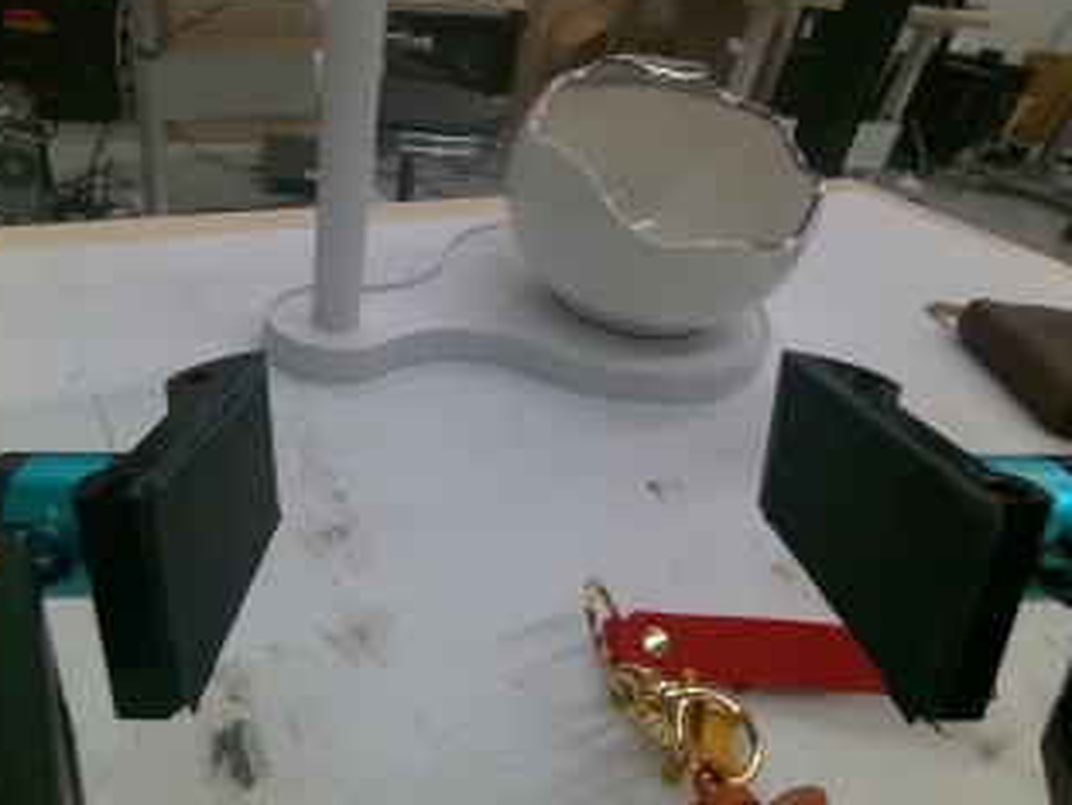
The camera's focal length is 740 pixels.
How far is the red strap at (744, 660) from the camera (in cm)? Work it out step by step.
True size ≈ 1.8 cm
Endpoints: (743, 687), (747, 618)
Size in the image = √((747 - 743)² + (687 - 618)²) = 69 px
Depth = focal length × true size / size in the image = 740 × 1.8 / 69 = 19.3 cm
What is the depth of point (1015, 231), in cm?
293.4
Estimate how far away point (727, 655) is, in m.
0.201
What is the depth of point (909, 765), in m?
0.188
